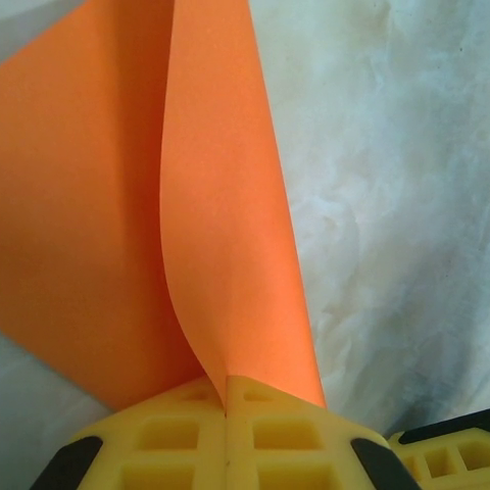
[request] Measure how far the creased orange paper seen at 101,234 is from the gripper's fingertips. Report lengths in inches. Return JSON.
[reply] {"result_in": 1.9}
